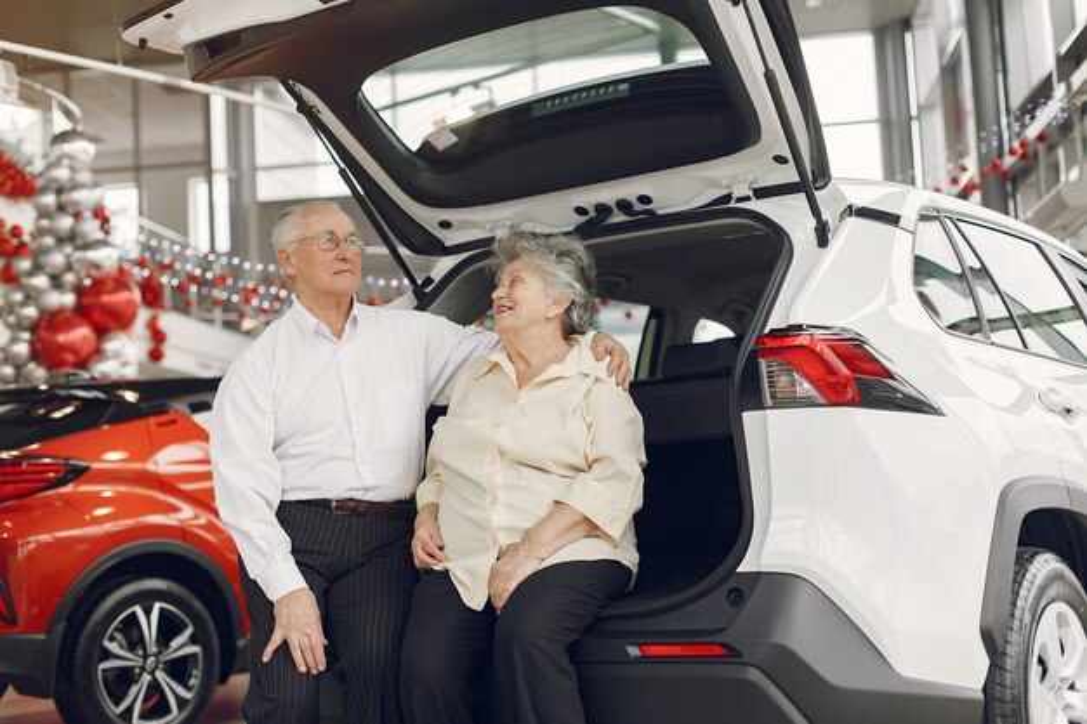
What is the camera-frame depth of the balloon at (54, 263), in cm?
999.2
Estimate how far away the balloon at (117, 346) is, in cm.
1035.2
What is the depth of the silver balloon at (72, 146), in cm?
1021.9
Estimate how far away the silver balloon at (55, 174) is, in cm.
1012.5
